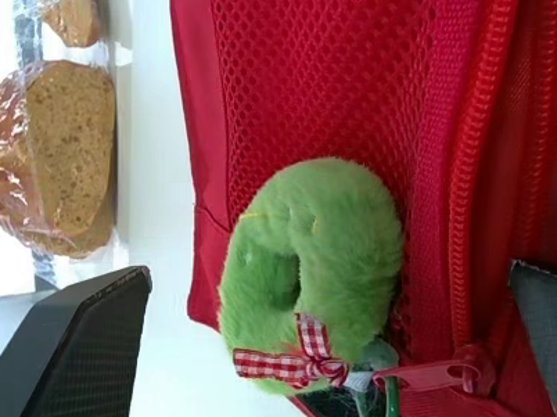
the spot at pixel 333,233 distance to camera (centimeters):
10.4
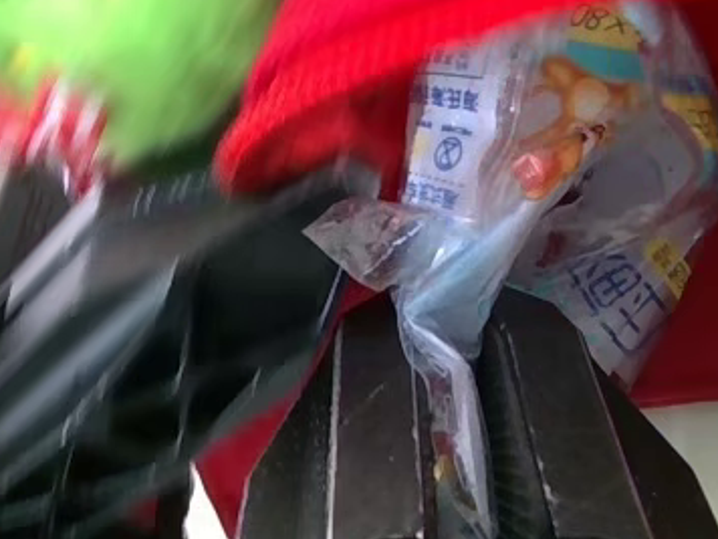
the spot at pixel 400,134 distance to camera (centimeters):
7.9
